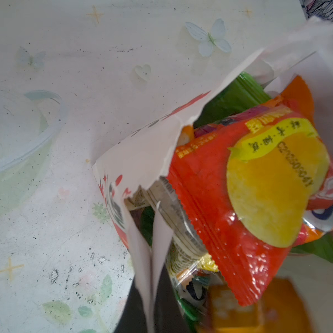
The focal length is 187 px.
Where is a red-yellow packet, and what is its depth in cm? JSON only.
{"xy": [264, 198], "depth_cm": 9.5}
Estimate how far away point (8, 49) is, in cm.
31.1
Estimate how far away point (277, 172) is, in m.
0.098
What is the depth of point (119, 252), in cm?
30.8
